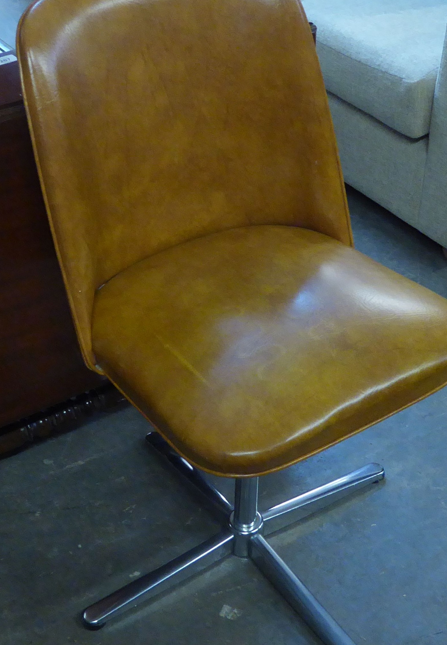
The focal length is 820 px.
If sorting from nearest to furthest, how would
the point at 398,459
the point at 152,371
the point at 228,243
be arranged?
the point at 152,371 < the point at 228,243 < the point at 398,459

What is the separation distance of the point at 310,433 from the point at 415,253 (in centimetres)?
113

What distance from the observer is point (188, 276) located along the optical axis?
1134 millimetres

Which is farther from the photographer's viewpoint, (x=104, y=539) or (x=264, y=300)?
(x=104, y=539)

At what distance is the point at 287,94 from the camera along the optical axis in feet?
3.75

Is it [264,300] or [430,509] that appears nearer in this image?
[264,300]

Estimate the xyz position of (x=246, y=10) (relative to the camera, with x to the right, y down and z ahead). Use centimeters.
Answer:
(3, -42, 109)

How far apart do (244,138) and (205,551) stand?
0.62 metres

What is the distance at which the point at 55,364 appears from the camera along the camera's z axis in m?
1.43

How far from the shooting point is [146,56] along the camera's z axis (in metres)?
1.05

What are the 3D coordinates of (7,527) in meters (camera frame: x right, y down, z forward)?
(-0.35, 0.33, 1.34)

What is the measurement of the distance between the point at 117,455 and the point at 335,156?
2.15ft

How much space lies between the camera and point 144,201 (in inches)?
44.1

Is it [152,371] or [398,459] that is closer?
[152,371]

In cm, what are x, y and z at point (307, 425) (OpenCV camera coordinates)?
(10, 12, 93)

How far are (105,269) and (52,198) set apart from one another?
16 centimetres

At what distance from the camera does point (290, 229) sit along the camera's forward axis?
1238 mm

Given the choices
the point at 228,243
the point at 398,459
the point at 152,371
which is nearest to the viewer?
the point at 152,371

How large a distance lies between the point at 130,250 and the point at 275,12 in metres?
0.38

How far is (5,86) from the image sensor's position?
1197 mm

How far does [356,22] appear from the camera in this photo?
76.9 inches

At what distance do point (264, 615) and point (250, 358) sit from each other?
1.46 feet

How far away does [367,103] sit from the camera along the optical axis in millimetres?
1891
